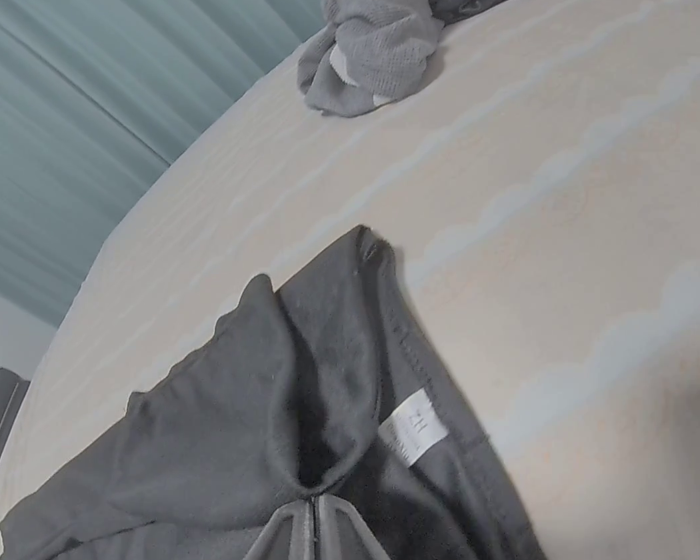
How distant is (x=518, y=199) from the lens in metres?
0.144

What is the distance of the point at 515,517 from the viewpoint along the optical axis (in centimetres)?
7.6

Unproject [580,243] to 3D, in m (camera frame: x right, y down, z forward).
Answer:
(0.083, -0.015, 0.115)

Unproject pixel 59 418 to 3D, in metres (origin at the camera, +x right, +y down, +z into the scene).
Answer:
(-0.422, 0.192, 0.371)

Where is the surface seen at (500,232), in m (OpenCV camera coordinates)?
(0.062, -0.020, 0.139)

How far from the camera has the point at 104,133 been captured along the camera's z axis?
1267 millimetres

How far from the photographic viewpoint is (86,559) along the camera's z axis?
0.484 feet

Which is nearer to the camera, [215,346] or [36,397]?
[215,346]

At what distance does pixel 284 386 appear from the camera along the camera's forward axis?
0.410 ft

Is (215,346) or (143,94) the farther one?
(143,94)

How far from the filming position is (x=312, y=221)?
0.233 meters

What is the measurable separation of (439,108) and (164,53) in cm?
144.5

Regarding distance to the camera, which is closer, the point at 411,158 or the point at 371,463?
the point at 371,463

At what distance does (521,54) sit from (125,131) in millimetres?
1619

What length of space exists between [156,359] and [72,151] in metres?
1.638

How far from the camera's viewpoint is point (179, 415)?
0.167 meters

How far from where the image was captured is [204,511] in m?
0.112

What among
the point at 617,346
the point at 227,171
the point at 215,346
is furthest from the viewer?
the point at 227,171

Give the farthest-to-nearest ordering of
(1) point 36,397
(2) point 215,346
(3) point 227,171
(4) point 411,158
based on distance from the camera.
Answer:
1. (1) point 36,397
2. (3) point 227,171
3. (4) point 411,158
4. (2) point 215,346

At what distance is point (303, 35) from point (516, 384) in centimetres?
153.2

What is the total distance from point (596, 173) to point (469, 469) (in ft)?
0.408

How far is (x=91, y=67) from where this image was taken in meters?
1.082

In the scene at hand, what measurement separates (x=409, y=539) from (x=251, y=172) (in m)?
0.389
